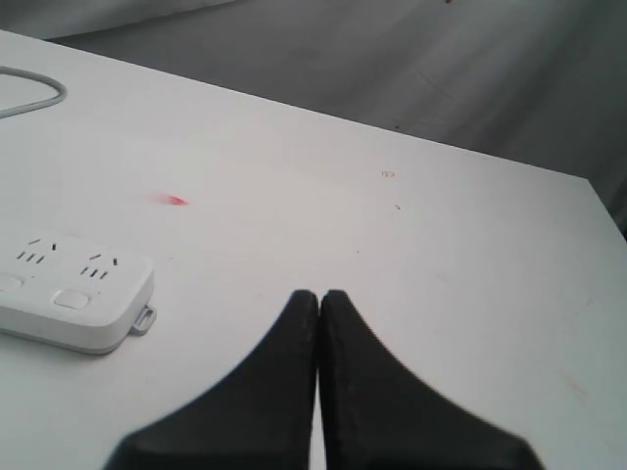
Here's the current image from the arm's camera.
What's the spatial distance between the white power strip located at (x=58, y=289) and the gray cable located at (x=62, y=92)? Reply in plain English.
Going straight from the white power strip located at (x=58, y=289) to the gray cable located at (x=62, y=92) covers 0.361 metres.
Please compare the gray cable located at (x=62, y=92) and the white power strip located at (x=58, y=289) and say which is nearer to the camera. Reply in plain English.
Between the gray cable located at (x=62, y=92) and the white power strip located at (x=58, y=289), the one closer to the camera is the white power strip.
